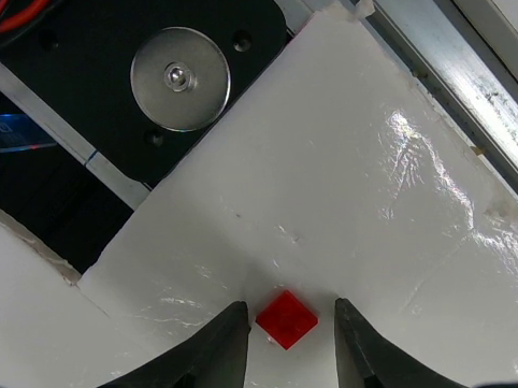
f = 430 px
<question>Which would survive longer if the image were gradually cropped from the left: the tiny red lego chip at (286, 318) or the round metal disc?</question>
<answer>the tiny red lego chip</answer>
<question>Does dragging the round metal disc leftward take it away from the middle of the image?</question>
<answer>yes</answer>
